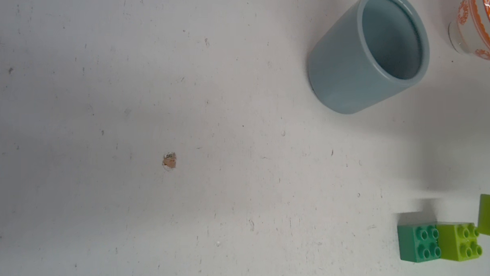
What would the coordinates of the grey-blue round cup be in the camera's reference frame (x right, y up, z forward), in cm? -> (7.7, 6.5, 19.7)
